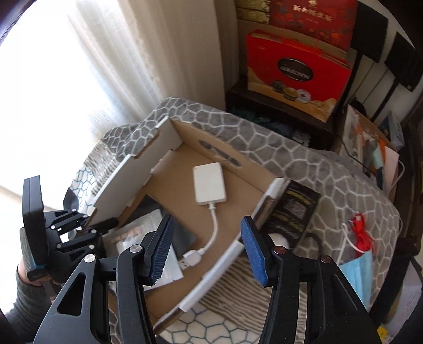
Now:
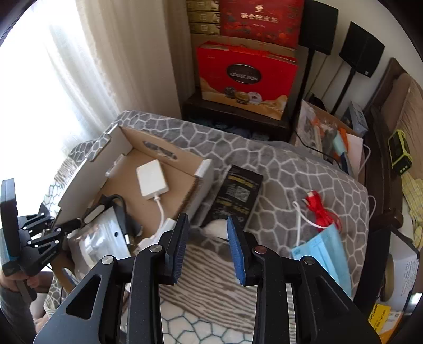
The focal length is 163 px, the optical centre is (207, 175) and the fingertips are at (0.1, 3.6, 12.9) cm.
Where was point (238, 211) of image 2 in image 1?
[293, 227]
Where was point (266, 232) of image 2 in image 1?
[314, 250]
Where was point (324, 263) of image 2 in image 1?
[356, 286]
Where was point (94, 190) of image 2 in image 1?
[136, 187]
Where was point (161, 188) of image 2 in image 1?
[219, 197]
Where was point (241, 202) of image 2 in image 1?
[298, 219]
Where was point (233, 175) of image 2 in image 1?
[292, 191]
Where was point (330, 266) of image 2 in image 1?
[359, 288]
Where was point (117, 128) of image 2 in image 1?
[167, 121]
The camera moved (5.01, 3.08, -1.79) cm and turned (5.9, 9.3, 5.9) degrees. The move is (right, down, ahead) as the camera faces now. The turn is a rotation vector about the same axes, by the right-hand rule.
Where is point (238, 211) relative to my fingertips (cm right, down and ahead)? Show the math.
Match in image 1: (293, 227)
Lens distortion: too large to triangulate
Depth ≈ 19.4 cm
Right of the camera = (x − centre x) × depth / focal length = (238 − 207) × 19.4 / 163 = 3.7 cm
Down from the camera = (y − centre y) × depth / focal length = (211 − 175) × 19.4 / 163 = 4.3 cm
From the fingertips = (right, down, depth) − fingertips = (3.7, 4.3, 19.4) − (0.1, 3.6, 12.9) = (3.6, 0.7, 6.5) cm
Would the fingertips close on that exact spot? no
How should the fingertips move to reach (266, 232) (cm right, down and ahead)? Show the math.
Match in image 1: (314, 250)
Lens distortion: too large to triangulate
Depth ≈ 20.3 cm
Right of the camera ≈ 8.0 cm
Down from the camera ≈ 7.7 cm
From the fingertips = (right, down, depth) − fingertips = (8.0, 7.7, 20.3) − (0.1, 3.6, 12.9) = (7.9, 4.1, 7.4) cm
Would the fingertips close on that exact spot? no
